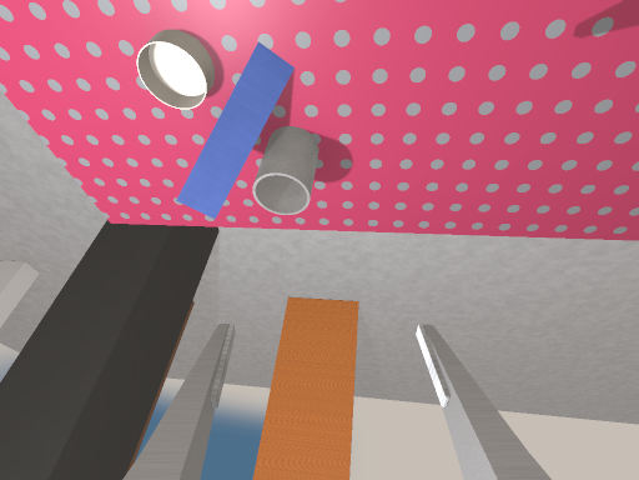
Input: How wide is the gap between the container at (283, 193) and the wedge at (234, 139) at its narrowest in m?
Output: About 0.02 meters
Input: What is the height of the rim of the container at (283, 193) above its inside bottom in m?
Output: About 0.08 meters
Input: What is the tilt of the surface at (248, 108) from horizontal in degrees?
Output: About 46°
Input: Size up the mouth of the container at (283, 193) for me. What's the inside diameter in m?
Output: About 0.06 meters
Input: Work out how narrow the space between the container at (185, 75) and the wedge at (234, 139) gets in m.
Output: About 0.02 meters
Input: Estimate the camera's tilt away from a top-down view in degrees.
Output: About 52°
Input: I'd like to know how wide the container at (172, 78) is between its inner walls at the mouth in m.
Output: About 0.07 meters
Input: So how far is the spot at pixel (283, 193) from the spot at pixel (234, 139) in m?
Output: About 0.10 meters
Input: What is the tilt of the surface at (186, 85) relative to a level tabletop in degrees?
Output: About 0°
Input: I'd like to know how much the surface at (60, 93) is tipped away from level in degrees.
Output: About 0°
